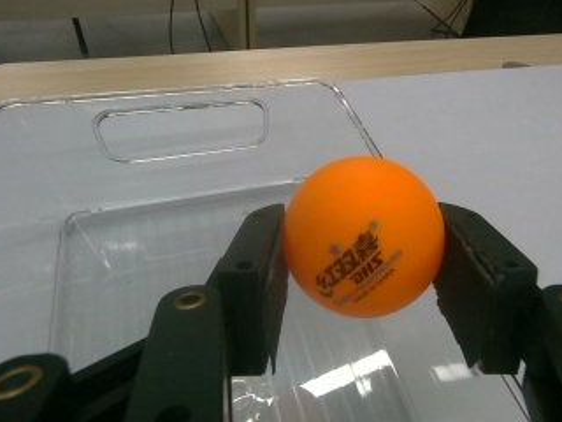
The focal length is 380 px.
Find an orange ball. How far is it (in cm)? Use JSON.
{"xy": [360, 236], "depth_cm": 6.8}
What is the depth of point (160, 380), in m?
0.052
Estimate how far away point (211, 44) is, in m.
1.637
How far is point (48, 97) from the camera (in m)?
0.168
